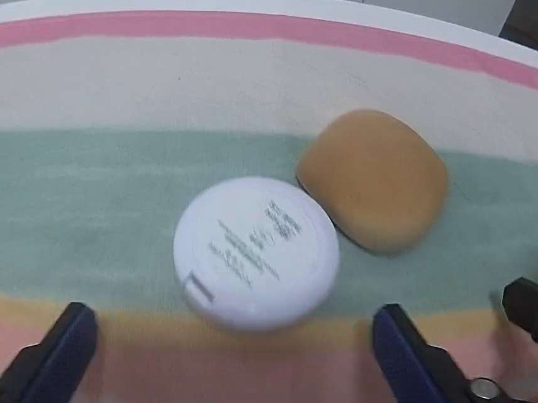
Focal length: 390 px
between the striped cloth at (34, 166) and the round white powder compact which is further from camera Looks like the striped cloth.
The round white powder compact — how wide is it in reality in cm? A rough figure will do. About 5 cm, judging by the image.
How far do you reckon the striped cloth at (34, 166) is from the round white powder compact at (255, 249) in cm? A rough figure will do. It's about 11 cm.
